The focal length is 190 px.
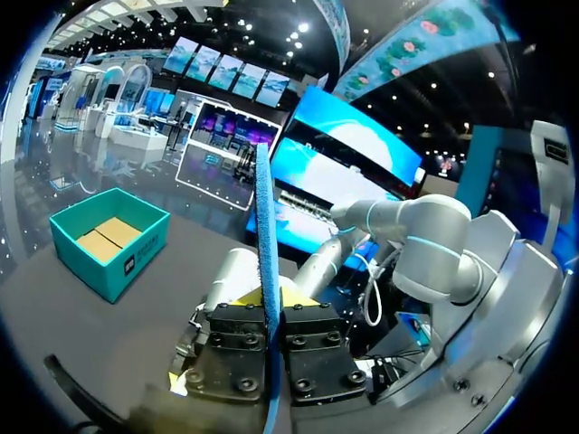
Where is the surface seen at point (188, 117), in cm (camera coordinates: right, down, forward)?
(-312.1, -328.8, 517.8)

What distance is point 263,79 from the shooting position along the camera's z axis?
208.71 inches

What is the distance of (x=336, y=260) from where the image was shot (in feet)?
1.76

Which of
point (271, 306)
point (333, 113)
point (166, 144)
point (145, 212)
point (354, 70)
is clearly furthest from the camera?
point (166, 144)

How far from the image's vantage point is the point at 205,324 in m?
0.32

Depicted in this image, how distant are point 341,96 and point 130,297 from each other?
677.0cm

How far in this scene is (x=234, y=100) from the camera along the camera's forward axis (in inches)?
216.51

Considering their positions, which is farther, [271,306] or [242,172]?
[242,172]

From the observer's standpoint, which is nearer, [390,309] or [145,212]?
[145,212]

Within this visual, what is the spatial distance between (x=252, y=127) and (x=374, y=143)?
15.188 feet

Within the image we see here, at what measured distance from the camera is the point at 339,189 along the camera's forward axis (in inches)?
89.88

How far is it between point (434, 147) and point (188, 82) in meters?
9.43

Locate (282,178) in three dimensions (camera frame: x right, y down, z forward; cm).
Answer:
(-0.3, -44.5, 222.9)

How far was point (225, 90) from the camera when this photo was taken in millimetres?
5326

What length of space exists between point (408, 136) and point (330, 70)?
373.4 centimetres

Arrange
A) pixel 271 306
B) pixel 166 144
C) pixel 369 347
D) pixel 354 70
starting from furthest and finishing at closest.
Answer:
pixel 166 144
pixel 354 70
pixel 369 347
pixel 271 306

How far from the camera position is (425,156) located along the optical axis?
5738mm

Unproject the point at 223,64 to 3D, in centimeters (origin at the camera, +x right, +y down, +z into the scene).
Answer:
(-205.3, -528.3, 488.1)

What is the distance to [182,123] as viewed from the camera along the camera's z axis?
5160mm

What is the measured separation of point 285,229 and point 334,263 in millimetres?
1834

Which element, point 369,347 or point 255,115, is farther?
point 255,115

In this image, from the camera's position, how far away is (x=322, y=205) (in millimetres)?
2453

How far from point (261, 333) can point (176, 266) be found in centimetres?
65.1
